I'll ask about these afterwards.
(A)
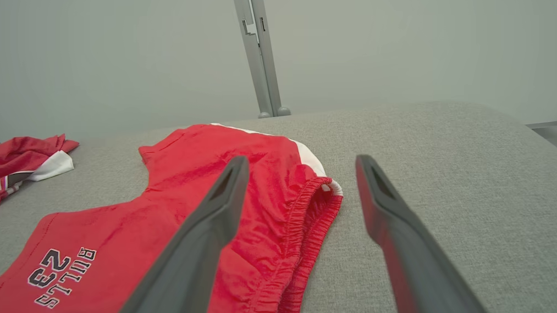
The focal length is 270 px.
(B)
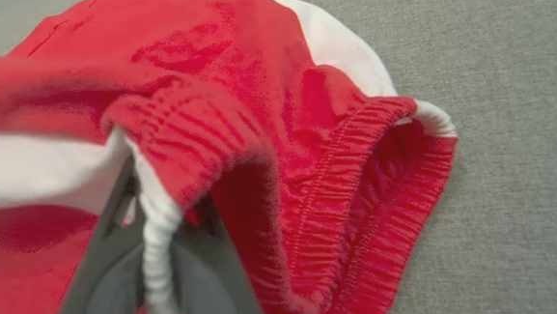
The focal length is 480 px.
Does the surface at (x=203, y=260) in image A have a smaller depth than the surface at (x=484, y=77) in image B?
yes
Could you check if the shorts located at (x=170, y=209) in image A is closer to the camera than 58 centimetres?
yes
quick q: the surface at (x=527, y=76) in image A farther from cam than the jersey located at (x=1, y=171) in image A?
yes
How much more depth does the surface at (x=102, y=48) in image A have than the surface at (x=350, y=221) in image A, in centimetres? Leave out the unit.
48.0
